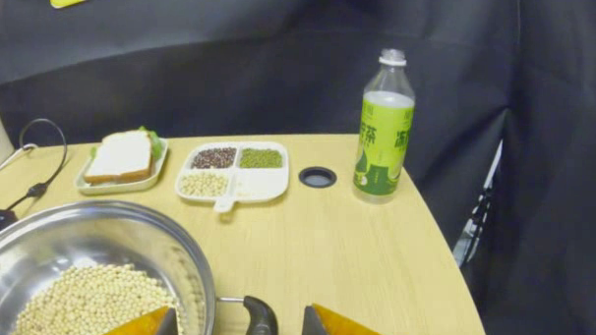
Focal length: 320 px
1. What's the front-to-back distance from pixel (142, 242) to pixel (157, 50), relative to the camera?
31.8 centimetres
2. What is the range offset of pixel (172, 121) behind pixel (412, 250)?
33.9 centimetres
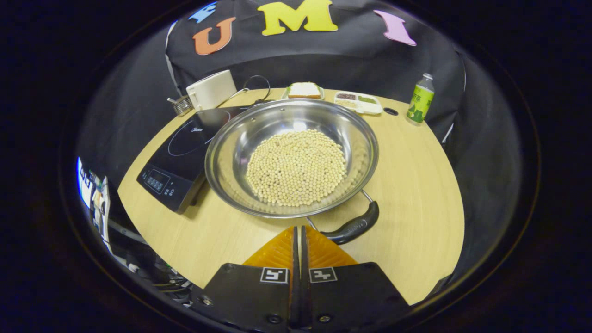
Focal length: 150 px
3. What's the front-to-back distance from pixel (370, 182) to pixel (286, 74), relative to the camera?
35.8 centimetres
